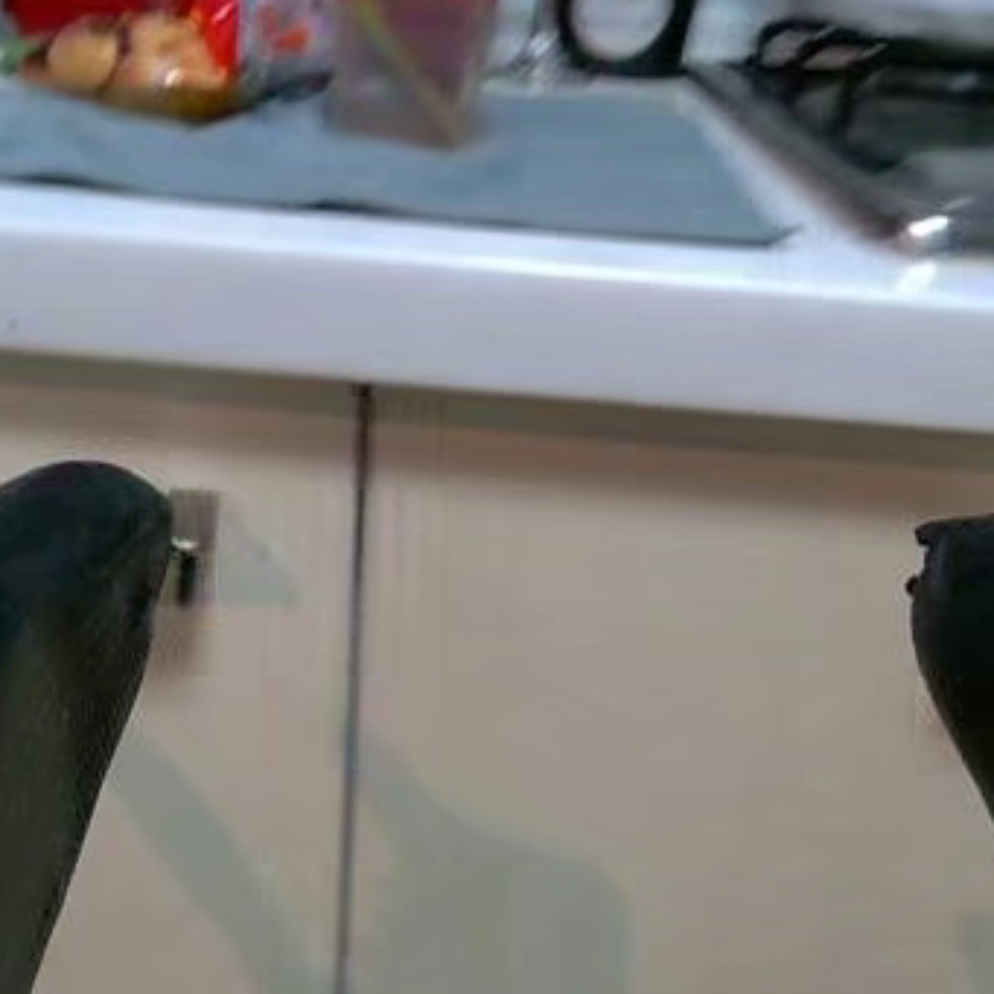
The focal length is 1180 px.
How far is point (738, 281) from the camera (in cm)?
31.1
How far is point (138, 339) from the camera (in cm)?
32.2
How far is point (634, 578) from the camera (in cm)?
35.7
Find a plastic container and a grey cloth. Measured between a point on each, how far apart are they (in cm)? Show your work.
Plastic container: at (412, 7), depth ≈ 41.5 cm
Grey cloth: at (561, 164), depth ≈ 40.4 cm
Gap in the image plane ≈ 7.8 cm
Depth gap = 41.5 - 40.4 = 1.1 cm
Straight-line distance = sqrt(gap in the image plane^2 + depth gap^2) = sqrt(7.8^2 + 1.1^2) = 7.9 cm
